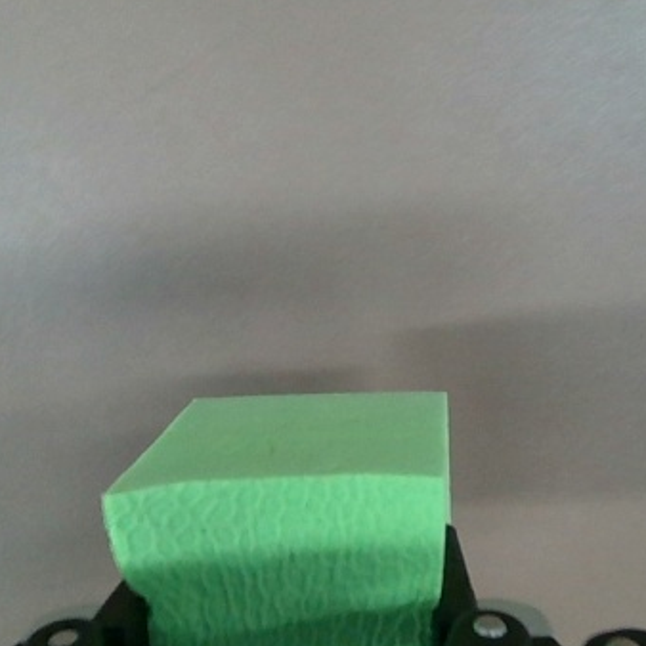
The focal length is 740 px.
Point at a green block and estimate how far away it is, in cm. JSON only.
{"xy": [276, 528], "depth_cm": 12.1}
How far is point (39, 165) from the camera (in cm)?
25.1
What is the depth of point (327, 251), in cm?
24.3
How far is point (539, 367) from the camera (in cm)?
24.1
